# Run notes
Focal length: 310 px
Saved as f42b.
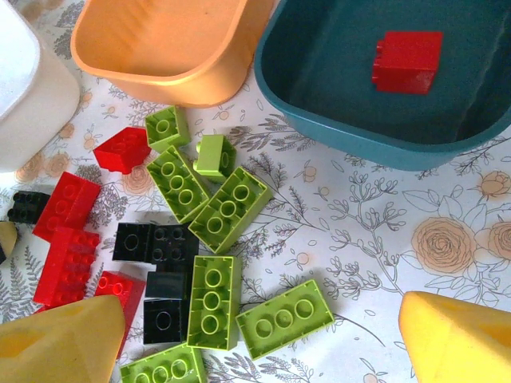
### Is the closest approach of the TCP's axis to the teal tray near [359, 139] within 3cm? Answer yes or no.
No

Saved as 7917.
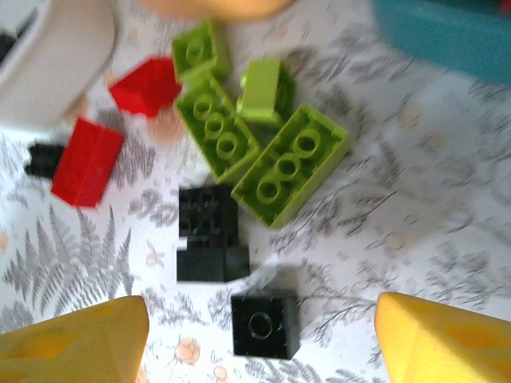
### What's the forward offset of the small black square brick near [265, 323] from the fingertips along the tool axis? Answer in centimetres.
About 4.8cm

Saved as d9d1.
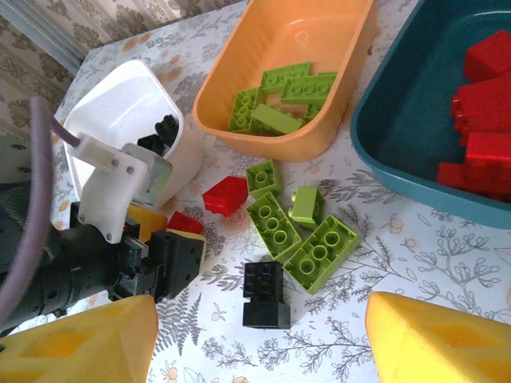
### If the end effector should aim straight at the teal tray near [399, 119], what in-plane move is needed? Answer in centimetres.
14.0cm right; 0.6cm up

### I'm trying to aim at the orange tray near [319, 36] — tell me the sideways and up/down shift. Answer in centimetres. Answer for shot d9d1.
8.3cm right; 8.4cm up

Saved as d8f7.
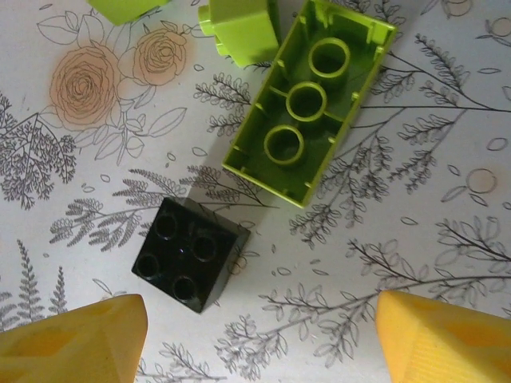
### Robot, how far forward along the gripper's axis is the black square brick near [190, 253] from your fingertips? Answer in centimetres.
About 2.0cm

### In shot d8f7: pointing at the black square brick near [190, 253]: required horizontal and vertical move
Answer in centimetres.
2.5cm left; 0.6cm up

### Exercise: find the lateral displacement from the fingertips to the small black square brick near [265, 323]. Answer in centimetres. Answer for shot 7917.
0.3cm right

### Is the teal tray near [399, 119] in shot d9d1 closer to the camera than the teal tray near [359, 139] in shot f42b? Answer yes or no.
No

